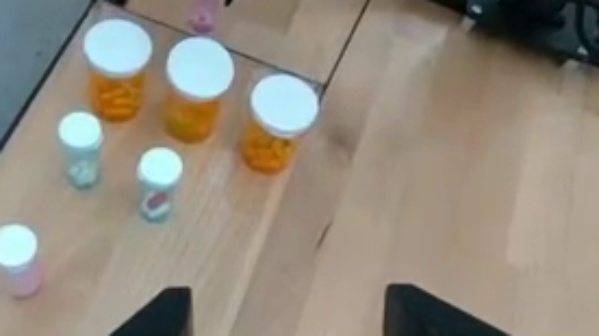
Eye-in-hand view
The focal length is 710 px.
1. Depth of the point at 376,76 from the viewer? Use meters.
Estimated at 0.654 m.
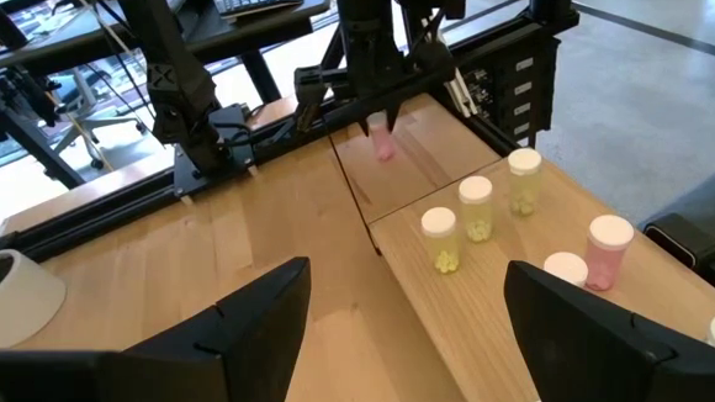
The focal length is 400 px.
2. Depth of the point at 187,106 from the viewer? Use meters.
Estimated at 0.530 m.
